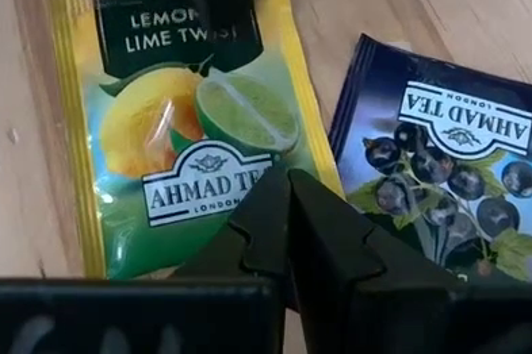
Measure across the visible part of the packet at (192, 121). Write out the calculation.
Actual size: about 5.8 cm
Edge pixels: (70, 138), (317, 105)
Size in pixels = sqrt((317 - 70)^2 + (138 - 105)^2) = 249 px
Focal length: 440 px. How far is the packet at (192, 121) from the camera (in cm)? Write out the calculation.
Depth = focal length * actual size / size in pixels = 440 * 5.8 / 249 = 10.2 cm
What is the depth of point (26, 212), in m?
0.095
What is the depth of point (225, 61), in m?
0.107
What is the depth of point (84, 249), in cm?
9.4
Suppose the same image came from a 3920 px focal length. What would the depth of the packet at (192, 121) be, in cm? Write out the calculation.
Depth = focal length * actual size / size in pixels = 3920 * 5.8 / 249 = 91.3 cm
